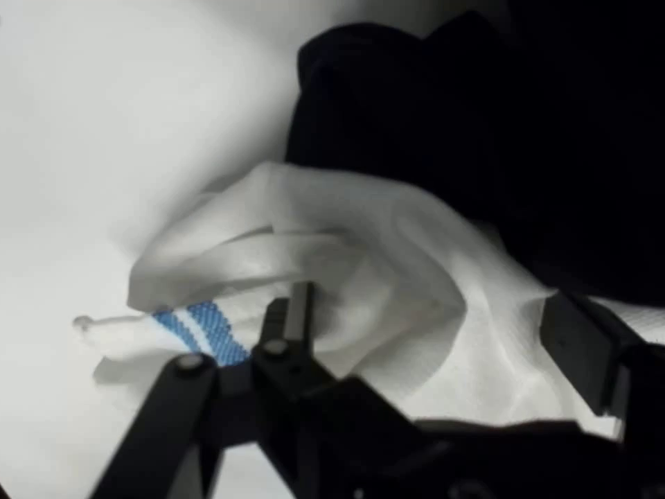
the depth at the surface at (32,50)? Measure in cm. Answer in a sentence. Along the camera's viewing axis, the surface at (32,50) is 20.1 centimetres out.
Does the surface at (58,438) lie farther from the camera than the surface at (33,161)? yes
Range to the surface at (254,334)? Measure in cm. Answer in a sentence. The distance from the camera to the surface at (254,334) is 18.8 centimetres.
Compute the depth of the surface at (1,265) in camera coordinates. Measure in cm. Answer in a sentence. From the lens, the surface at (1,265) is about 26.6 centimetres away.
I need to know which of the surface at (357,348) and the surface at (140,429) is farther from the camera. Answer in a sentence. Seen from the camera, of the surface at (357,348) and the surface at (140,429) the further one is the surface at (357,348).
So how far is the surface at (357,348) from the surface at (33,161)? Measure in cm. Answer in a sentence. As the crow flies, the surface at (357,348) to the surface at (33,161) is 17.1 centimetres.
